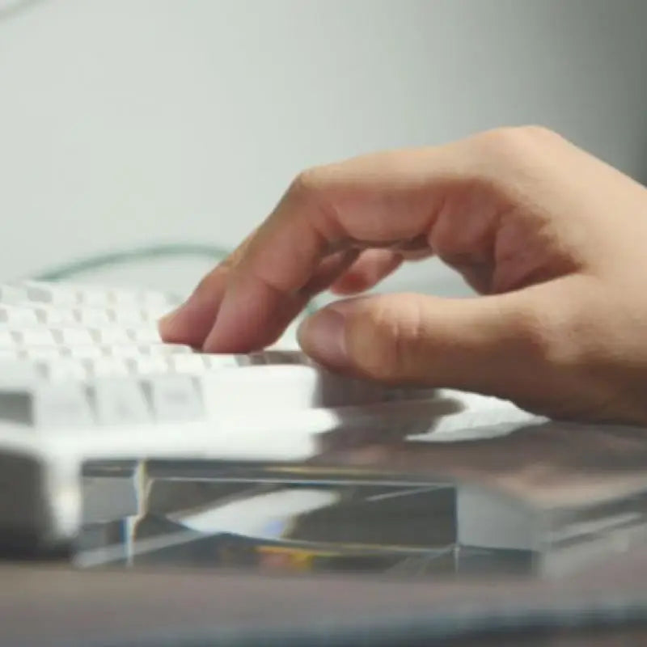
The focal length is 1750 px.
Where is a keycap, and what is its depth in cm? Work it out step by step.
Position in the image: (119, 402)
Edges: (89, 390), (152, 417)
Apparent size = √((152 - 89)² + (417 - 390)²) = 69 px
Physical size ≈ 1.7 cm
Depth = focal length × physical size / apparent size = 1750 × 1.7 / 69 = 43.1 cm
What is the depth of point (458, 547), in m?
0.393
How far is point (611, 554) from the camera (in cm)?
38.4
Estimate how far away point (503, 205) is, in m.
0.538
